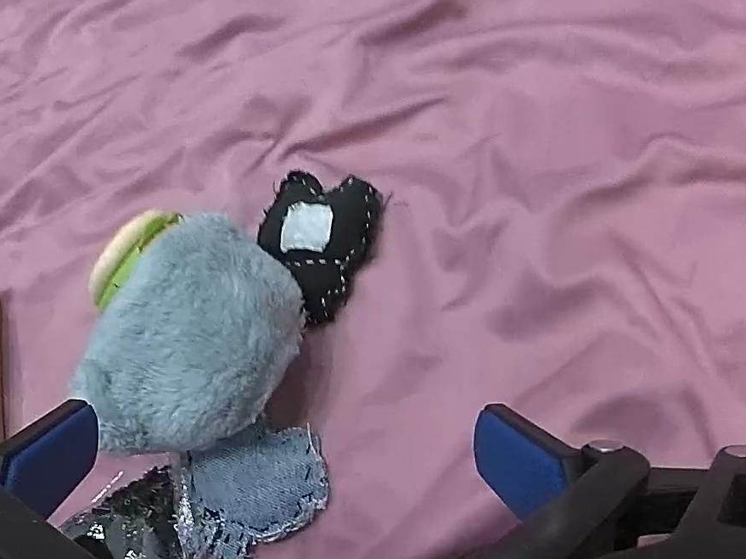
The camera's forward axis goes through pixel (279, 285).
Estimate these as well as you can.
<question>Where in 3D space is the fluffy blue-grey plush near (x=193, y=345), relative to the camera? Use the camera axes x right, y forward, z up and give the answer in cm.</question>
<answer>(-3.0, 20.8, -3.0)</answer>
